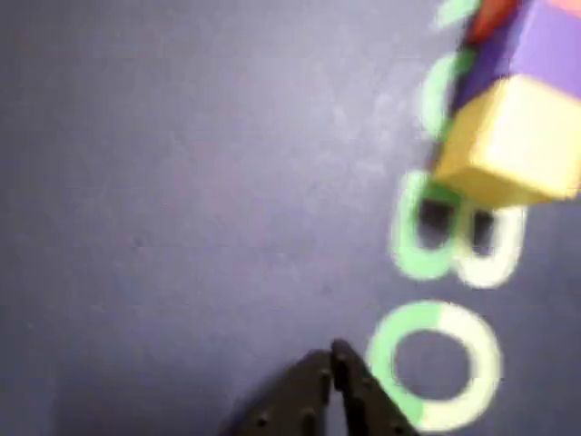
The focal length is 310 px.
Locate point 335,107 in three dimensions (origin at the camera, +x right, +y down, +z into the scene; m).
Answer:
(0.016, -0.039, 0.107)

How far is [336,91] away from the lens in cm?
10.7

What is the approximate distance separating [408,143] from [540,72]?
0.131 ft

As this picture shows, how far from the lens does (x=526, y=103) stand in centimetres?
8.8

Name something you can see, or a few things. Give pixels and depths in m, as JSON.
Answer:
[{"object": "blurred yellow block", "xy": [512, 145], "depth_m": 0.087}]

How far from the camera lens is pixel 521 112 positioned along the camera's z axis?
0.088 meters

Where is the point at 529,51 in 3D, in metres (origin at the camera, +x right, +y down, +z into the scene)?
(0.069, -0.049, 0.090)

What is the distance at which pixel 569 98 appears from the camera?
90mm

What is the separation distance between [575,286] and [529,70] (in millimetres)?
76

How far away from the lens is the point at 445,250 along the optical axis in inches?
4.19

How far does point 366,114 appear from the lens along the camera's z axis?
10.8 cm

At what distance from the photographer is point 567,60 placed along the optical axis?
90 mm

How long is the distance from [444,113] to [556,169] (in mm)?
39

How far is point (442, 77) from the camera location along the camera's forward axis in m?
0.111
